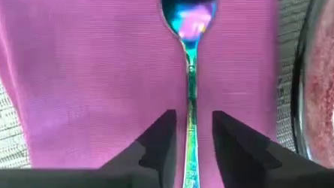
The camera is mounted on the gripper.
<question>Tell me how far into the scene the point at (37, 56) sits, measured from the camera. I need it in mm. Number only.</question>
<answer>104</answer>
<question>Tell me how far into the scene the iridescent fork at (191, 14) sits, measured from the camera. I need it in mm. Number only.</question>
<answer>101</answer>
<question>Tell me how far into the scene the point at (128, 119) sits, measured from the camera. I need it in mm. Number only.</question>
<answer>115</answer>
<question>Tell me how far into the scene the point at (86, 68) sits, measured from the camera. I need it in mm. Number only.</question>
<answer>108</answer>
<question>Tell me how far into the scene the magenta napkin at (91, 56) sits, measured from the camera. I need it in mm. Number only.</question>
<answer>107</answer>
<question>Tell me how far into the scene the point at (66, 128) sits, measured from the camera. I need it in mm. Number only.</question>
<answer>115</answer>
